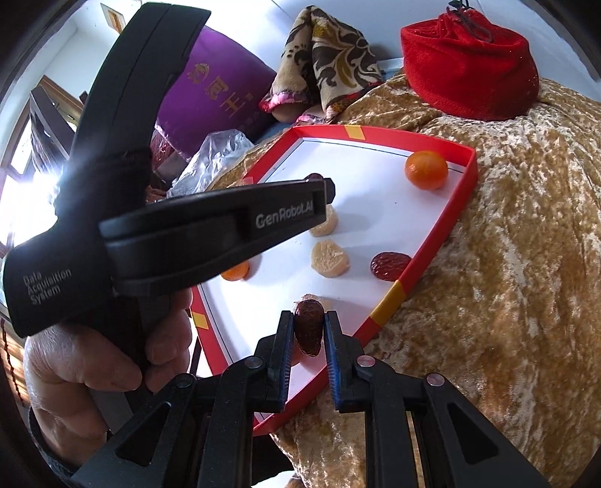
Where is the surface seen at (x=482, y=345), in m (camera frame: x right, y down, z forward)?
(0.101, 0.051, 0.096)

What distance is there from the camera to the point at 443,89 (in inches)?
6.10

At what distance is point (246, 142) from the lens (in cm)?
37.4

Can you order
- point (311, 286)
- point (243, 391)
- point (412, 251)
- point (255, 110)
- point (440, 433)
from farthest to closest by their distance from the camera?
point (255, 110) > point (311, 286) > point (412, 251) > point (243, 391) > point (440, 433)

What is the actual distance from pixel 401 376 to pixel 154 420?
0.08 metres

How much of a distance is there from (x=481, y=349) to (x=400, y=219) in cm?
11.1

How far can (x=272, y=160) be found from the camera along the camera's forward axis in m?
0.32

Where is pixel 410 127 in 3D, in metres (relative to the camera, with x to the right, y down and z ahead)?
(0.113, -0.141, 0.203)

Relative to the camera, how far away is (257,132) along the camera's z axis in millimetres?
430

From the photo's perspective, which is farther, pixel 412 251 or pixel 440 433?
pixel 412 251

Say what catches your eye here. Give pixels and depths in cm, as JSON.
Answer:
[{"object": "loose red date", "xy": [389, 265], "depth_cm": 13.9}]

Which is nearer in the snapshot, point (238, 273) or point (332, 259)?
point (332, 259)

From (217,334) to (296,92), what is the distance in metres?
0.33

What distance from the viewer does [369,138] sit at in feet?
0.70

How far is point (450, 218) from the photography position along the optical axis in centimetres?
12.9

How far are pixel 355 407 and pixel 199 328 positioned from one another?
7.67 inches

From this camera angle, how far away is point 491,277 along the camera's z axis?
0.11m

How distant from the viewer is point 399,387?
6.2cm
